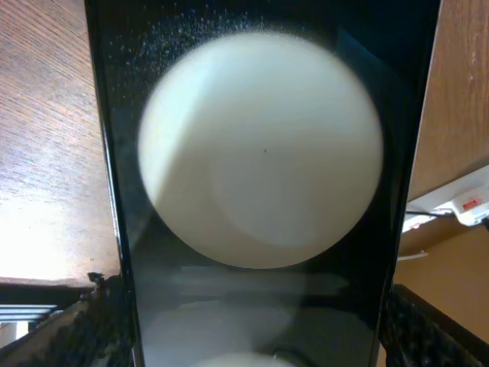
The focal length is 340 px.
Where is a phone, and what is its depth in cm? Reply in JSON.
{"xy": [294, 313], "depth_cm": 9.2}
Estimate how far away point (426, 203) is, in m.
0.482
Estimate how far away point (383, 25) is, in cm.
6.7
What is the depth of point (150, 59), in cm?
6.9
